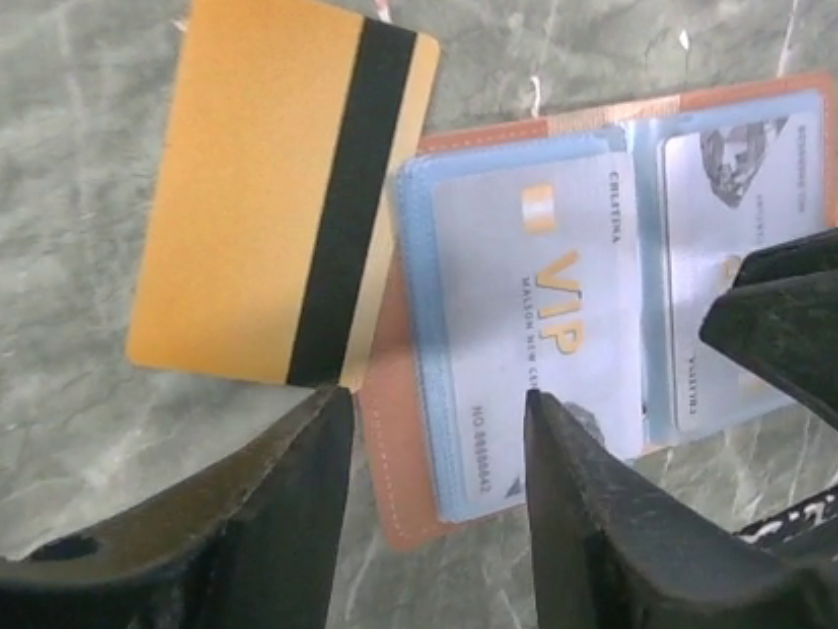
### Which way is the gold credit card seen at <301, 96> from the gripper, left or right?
left

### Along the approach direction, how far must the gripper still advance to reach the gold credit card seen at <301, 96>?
roughly 2.6 inches

